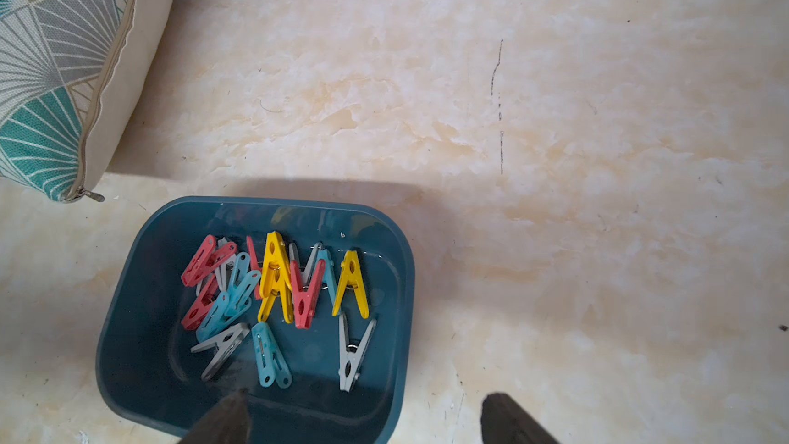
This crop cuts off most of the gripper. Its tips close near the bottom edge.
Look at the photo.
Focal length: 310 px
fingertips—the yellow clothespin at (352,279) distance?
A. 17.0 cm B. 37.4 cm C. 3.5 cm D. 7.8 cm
A

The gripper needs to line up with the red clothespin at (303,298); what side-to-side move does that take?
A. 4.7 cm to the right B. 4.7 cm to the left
B

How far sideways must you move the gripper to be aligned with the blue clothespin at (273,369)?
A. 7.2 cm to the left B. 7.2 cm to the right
A

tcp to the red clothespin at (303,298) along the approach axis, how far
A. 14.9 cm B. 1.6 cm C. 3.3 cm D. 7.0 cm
A

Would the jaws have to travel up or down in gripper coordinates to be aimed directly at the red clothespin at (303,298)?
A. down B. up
A

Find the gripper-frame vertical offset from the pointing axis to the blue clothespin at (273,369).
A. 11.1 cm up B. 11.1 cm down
B

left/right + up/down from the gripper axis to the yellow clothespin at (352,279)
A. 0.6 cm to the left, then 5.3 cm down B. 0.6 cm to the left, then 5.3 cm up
A

